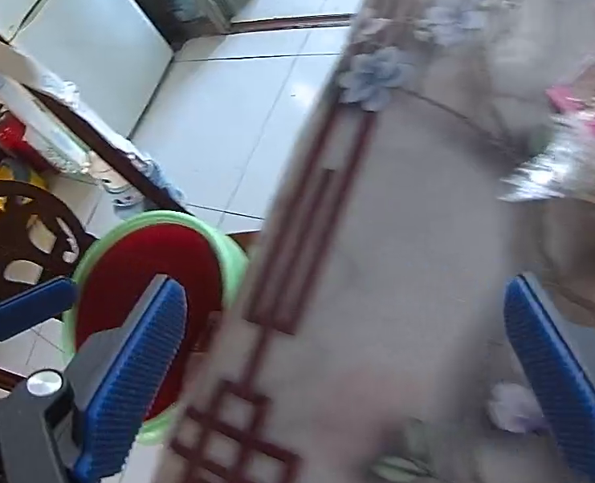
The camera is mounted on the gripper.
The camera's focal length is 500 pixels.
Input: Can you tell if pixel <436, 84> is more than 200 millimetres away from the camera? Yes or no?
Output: Yes
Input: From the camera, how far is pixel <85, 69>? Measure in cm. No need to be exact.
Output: 152 centimetres
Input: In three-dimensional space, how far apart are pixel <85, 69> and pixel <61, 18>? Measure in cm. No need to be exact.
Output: 20 centimetres
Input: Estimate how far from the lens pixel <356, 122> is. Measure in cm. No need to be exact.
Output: 37 centimetres
